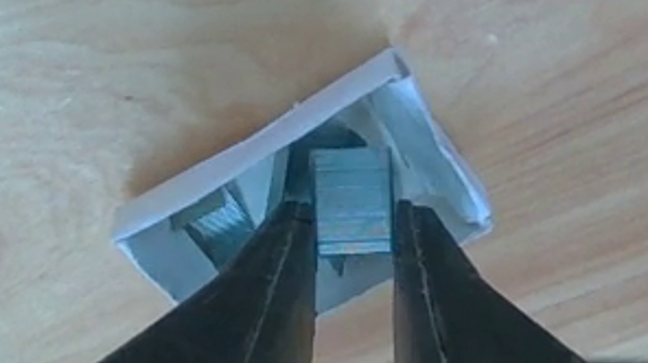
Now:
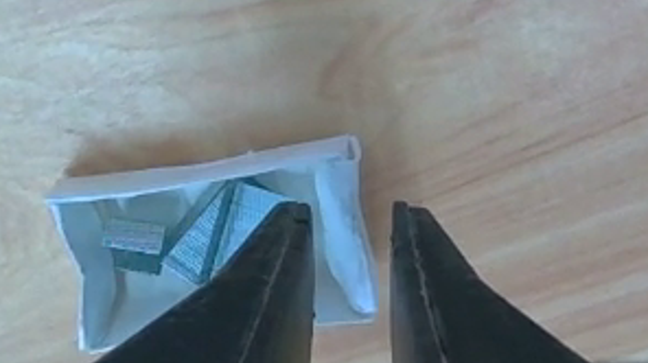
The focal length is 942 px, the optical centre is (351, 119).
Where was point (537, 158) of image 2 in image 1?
[628, 108]
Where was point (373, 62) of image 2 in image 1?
[458, 11]
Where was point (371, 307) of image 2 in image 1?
hidden
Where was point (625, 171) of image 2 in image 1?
out of view
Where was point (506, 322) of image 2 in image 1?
on the gripper
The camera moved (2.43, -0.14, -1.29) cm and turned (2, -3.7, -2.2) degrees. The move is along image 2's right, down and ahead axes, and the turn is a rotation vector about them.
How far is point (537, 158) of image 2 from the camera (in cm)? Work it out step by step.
Same point in image 1: (628, 108)
Lens distortion: small
With the camera's turn undone = (628, 108) rotated by (-2, 3.7, 2.2) degrees = (695, 153)
Shift in x = 695 − 537 = 158 px
Pixels from centre = 695 − 351 = 344 px
Depth = (focal length × move right − pixels from centre × move ahead) ÷ shift = (942 × 2.43 − 344 × (-1.29)) ÷ 158 = (2289.06 − (-443.76)) ÷ 158 = 2732.82 ÷ 158 = 17.3 cm
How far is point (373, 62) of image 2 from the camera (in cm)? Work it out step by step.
Same point in image 1: (458, 11)
Lens distortion: small
With the camera's turn undone = (458, 11) rotated by (-2, 3.7, 2.2) degrees = (523, 49)
Shift in x = 523 − 373 = 150 px
Pixels from centre = 523 − 351 = 172 px
Depth = (focal length × move right − pixels from centre × move ahead) ÷ shift = (942 × 2.43 − 172 × (-1.29)) ÷ 150 = (2289.06 − (-221.88)) ÷ 150 = 2510.94 ÷ 150 = 16.7 cm
